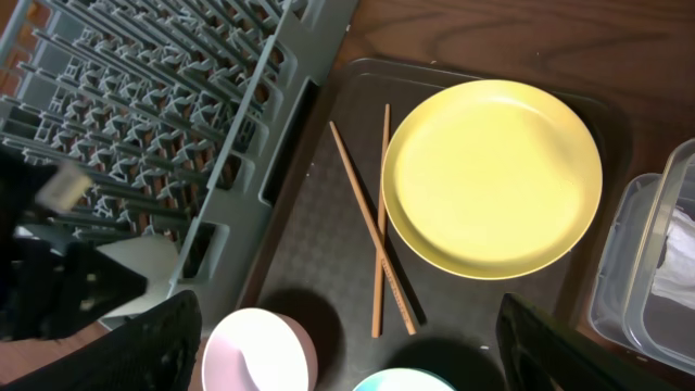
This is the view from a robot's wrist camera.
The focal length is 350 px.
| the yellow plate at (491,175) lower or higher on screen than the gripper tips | Higher |
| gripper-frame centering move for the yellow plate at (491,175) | Right 14 centimeters, down 5 centimeters |
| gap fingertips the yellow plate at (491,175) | 28 centimeters |
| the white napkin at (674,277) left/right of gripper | Right |
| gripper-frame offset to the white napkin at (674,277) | Right 25 centimeters, down 9 centimeters, forward 14 centimeters |
